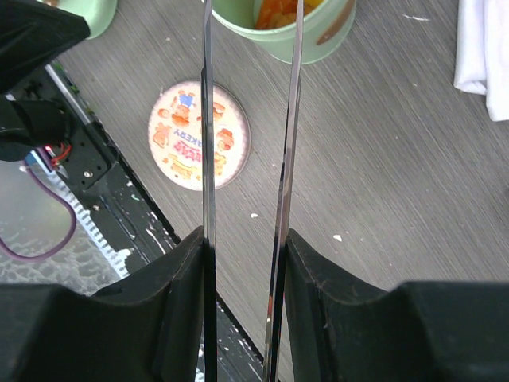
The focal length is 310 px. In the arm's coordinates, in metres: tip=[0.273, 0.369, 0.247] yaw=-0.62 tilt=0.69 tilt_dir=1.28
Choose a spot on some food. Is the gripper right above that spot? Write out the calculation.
Food: at (278, 13)
Where the gripper would land: (300, 167)
Offset right in the image ~ -0.025 m
Offset up in the image ~ 0.163 m
Image right, in the arm's axes = (cos(yaw), sin(yaw)) = (cos(-0.62), sin(-0.62)) = (0.814, -0.581)
Image up, in the arm's axes = (-sin(yaw), cos(yaw)) = (0.581, 0.814)
Move = offset right * image right + offset up * image up = -0.025 * (0.814, -0.581) + 0.163 * (0.581, 0.814) = (0.074, 0.147) m
New position = tip + move = (0.273, 0.369) + (0.074, 0.147) = (0.347, 0.516) m
Distance to move = sqrt(0.074**2 + 0.147**2) = 0.165 m
Lined up (within 0.02 m)? 0.165 >= 0.02, so no
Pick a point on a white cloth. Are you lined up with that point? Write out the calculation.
White cloth: at (483, 19)
Where the gripper would land: (300, 167)
Offset right in the image ~ 0.158 m
Offset up in the image ~ 0.139 m
Image right, in the arm's axes = (cos(yaw), sin(yaw)) = (cos(-0.62), sin(-0.62)) = (0.814, -0.581)
Image up, in the arm's axes = (-sin(yaw), cos(yaw)) = (0.581, 0.814)
Move = offset right * image right + offset up * image up = 0.158 * (0.814, -0.581) + 0.139 * (0.581, 0.814) = (0.209, 0.021) m
New position = tip + move = (0.273, 0.369) + (0.209, 0.021) = (0.482, 0.390) m
Distance to move = sqrt(0.209**2 + 0.021**2) = 0.210 m
Lined up (within 0.02 m)? 0.210 >= 0.02, so no
